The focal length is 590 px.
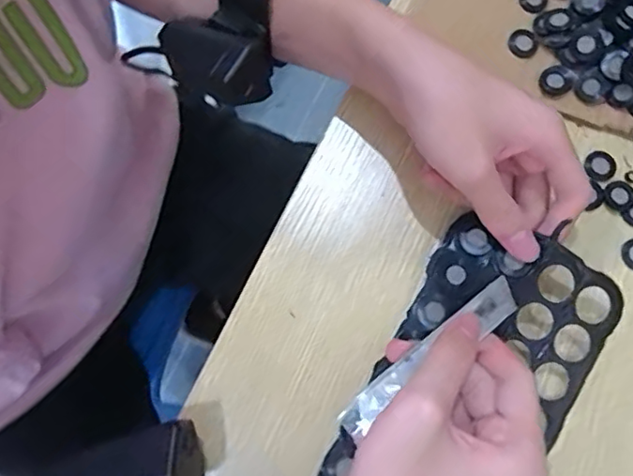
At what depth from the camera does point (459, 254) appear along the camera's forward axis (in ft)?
1.024

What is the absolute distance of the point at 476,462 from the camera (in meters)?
0.242

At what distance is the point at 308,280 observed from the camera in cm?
33.2

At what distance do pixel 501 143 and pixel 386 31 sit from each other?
81 mm

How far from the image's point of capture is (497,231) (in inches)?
11.78

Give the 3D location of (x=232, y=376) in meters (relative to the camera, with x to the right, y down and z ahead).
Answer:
(-0.042, 0.070, 0.316)

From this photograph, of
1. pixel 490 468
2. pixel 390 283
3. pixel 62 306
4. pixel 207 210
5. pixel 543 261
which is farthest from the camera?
pixel 207 210

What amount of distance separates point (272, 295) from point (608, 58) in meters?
0.243

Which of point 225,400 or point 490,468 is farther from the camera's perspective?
point 225,400

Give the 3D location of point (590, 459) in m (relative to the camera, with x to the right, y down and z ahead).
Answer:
(0.141, 0.113, 0.299)

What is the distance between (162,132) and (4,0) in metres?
0.193

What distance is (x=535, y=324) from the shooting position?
31.9 cm

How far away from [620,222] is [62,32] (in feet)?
1.070

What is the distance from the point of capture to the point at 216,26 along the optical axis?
326 millimetres

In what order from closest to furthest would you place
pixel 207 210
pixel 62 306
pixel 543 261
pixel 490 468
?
1. pixel 490 468
2. pixel 543 261
3. pixel 62 306
4. pixel 207 210

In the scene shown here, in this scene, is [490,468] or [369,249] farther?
[369,249]

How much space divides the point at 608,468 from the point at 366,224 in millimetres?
179

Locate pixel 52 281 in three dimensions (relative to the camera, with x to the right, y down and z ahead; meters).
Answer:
(-0.172, 0.027, 0.414)

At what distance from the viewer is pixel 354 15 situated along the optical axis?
29.6cm

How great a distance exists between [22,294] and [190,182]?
20.3 centimetres

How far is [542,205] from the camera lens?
309mm

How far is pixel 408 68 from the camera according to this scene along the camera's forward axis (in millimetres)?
278

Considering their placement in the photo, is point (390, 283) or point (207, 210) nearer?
point (390, 283)
